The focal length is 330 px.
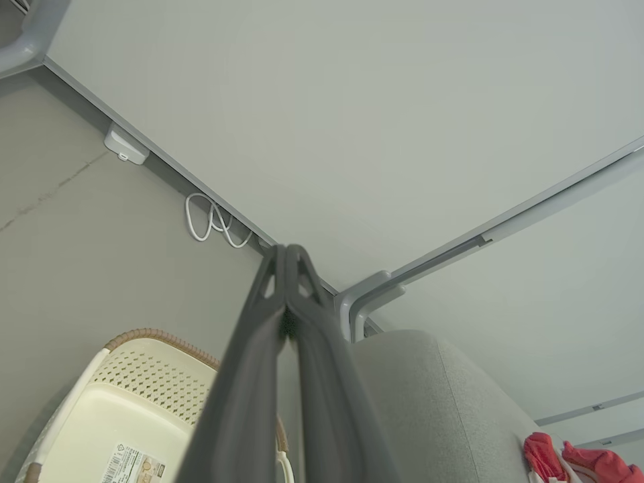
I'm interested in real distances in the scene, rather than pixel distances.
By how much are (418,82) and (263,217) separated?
45.7cm

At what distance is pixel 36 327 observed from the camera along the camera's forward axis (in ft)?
1.391

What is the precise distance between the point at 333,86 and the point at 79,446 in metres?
0.696

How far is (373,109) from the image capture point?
2.157ft

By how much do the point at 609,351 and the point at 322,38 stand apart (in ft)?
4.455

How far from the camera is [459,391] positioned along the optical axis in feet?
1.919

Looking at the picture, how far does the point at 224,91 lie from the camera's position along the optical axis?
0.627 meters

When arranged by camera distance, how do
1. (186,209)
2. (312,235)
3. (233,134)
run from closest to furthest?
(233,134) → (186,209) → (312,235)

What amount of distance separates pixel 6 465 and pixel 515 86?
964 millimetres

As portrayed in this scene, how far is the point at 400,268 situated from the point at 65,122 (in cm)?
88.2

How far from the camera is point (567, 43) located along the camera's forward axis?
589 mm

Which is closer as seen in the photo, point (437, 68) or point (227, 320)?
point (437, 68)

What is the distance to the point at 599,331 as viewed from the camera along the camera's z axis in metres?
1.092

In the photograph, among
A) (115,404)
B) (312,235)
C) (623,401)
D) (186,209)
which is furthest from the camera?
(623,401)

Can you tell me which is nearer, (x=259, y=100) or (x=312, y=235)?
(x=259, y=100)

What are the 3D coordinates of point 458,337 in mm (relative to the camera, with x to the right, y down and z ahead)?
(454, 318, 1136)

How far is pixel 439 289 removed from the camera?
996 millimetres

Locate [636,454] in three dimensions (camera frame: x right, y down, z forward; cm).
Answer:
(110.5, 74.9, 117.4)

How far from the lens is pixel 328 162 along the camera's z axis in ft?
2.394

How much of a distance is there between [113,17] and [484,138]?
29.77 inches

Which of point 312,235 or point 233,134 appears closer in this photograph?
point 233,134

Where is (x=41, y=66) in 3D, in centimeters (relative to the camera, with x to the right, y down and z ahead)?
(-61.3, -38.5, 63.8)

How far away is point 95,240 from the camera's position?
557mm
